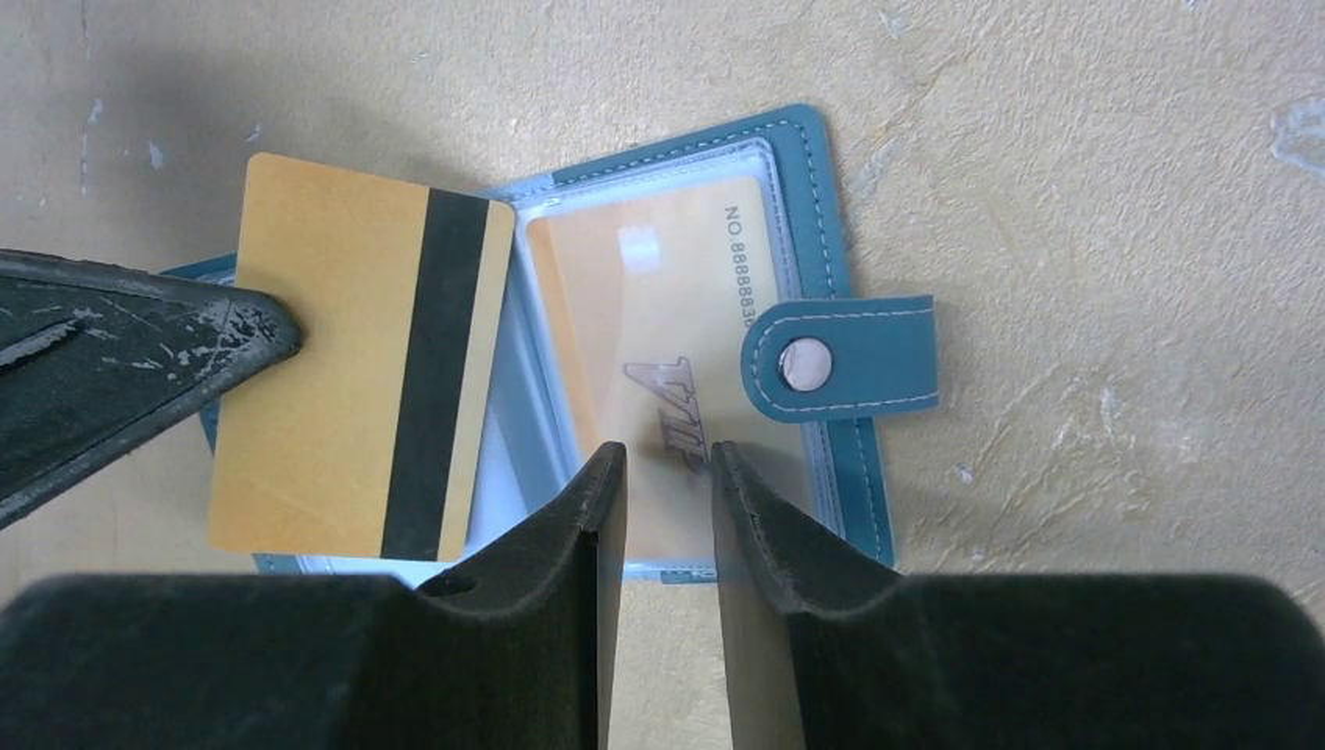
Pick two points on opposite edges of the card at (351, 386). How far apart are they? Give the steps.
Actual size ≈ 8.3 cm
Edge pixels: (326, 553), (384, 178)
Size in pixels = √((384 − 326)² + (553 − 178)²) = 379 px
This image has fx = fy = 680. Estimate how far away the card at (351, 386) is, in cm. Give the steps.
Distance from the camera = focal length × actual size ÷ size in pixels = 680 × 8.3 ÷ 379 = 14.9 cm
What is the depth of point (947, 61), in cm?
12.0
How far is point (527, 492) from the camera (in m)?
0.173
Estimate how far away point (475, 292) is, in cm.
15.1
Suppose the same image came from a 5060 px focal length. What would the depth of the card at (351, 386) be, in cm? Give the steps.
Distance from the camera = focal length × actual size ÷ size in pixels = 5060 × 8.3 ÷ 379 = 110.8 cm
